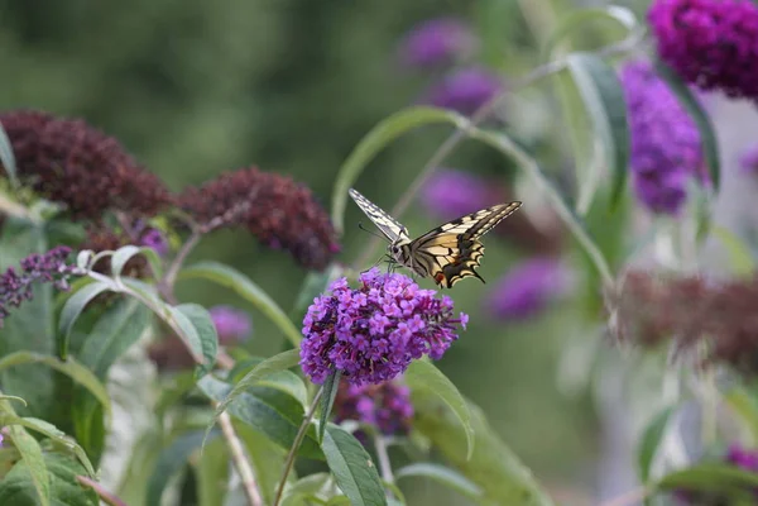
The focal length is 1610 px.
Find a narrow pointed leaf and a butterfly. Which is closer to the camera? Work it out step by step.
Narrow pointed leaf: at (604, 113), depth ≈ 71.0 cm
Butterfly: at (440, 242), depth ≈ 62.0 cm
Depths: 62.0 < 71.0
Answer: butterfly
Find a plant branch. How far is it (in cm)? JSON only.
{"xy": [480, 119], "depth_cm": 77.1}
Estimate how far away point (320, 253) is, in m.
0.686
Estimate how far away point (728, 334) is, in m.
0.835
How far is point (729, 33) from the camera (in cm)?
72.0
